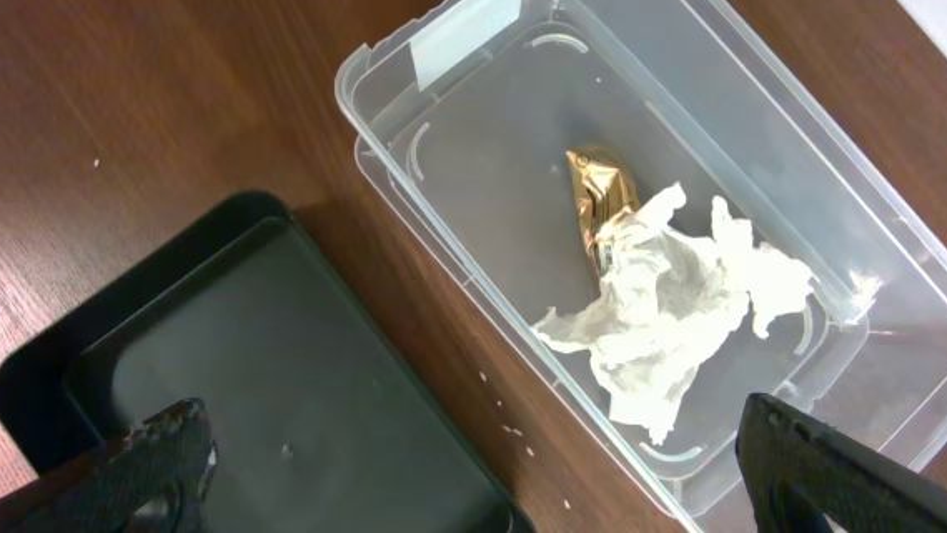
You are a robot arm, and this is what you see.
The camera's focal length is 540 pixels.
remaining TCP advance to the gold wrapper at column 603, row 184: 0.242 metres
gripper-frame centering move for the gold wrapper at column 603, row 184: Right 0.075 metres and down 0.046 metres
